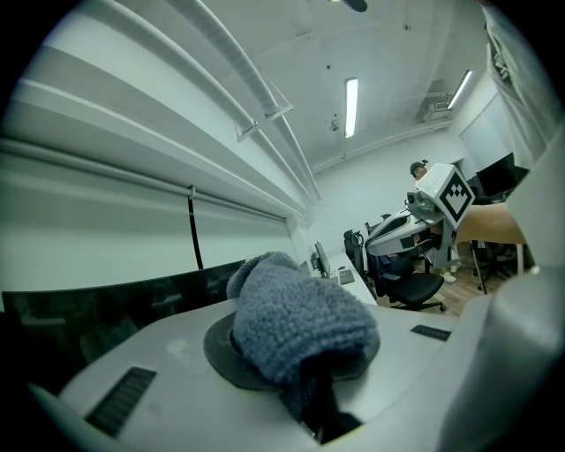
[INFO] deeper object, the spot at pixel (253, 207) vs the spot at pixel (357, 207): spot at pixel (357, 207)
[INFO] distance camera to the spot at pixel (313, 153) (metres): 2.91
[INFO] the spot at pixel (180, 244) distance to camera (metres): 0.63
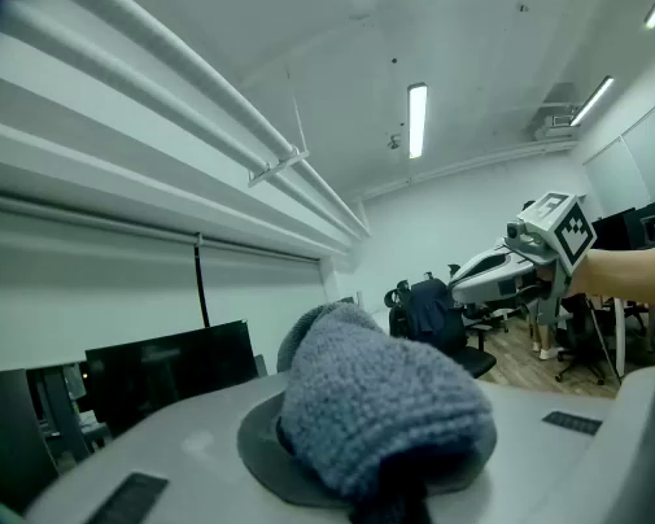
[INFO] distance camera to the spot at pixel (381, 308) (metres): 3.12
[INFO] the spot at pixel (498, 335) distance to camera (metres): 2.10
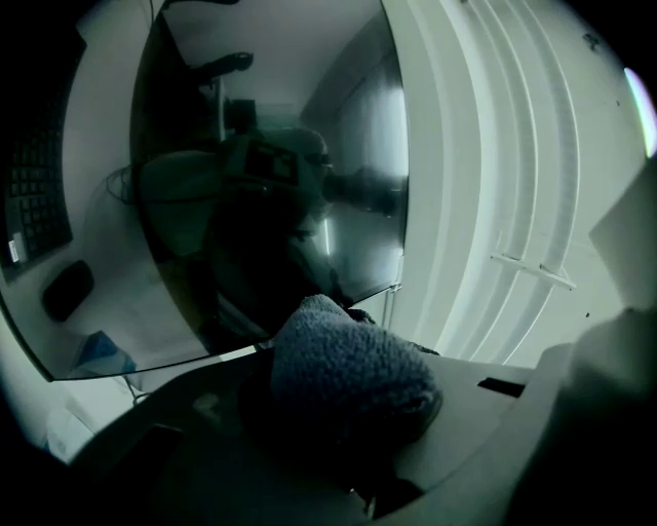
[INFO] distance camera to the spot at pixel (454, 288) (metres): 0.74
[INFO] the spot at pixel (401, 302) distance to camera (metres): 0.85
